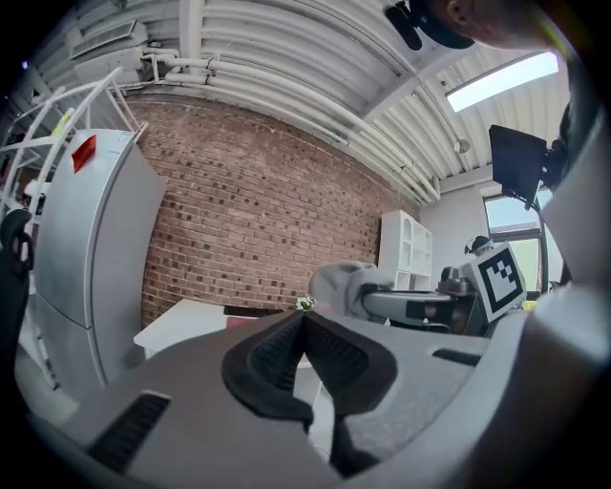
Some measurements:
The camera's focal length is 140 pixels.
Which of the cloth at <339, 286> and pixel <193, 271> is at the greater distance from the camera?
It's pixel <193, 271>.

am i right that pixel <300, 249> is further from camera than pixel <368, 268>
yes

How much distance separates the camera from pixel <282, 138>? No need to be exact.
I'd say 1223mm.

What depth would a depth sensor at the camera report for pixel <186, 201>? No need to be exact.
Its depth is about 862mm.

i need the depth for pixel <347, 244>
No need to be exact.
Looks like 1442mm.

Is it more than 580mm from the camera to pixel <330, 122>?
yes

